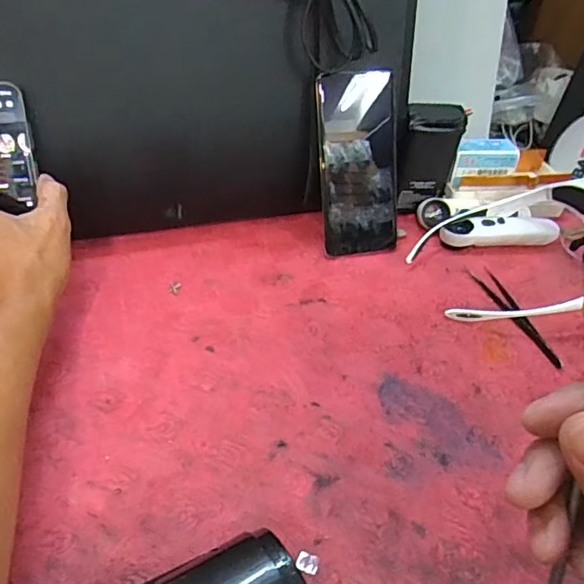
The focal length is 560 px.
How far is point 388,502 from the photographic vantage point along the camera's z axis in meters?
0.326

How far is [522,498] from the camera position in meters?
0.187

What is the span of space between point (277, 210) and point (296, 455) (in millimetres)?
274

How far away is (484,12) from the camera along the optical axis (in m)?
0.535

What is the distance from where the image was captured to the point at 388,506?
1.062ft

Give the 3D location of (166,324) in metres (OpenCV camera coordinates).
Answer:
(-0.098, 0.025, 0.435)

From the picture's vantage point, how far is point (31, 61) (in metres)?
0.417

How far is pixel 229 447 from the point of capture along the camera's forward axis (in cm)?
34.8

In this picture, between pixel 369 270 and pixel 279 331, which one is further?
pixel 369 270

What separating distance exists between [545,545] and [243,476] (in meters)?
0.186

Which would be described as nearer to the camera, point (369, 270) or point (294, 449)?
point (294, 449)

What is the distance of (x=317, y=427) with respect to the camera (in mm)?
363

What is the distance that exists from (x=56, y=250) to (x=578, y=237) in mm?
440

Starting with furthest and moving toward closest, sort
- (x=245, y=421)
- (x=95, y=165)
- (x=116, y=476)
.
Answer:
(x=95, y=165)
(x=245, y=421)
(x=116, y=476)

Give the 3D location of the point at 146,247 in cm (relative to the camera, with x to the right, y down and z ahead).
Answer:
(-13.4, -4.1, 51.4)

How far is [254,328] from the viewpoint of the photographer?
1.431 feet

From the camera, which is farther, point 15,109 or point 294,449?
point 15,109

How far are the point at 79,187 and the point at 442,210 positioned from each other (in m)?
0.339

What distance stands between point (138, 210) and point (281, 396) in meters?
0.233

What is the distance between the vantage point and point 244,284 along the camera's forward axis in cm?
48.0

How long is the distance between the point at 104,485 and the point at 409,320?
26.1cm

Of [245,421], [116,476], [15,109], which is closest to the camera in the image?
[116,476]

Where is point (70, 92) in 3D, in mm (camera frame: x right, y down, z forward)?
(-174, -157, 439)
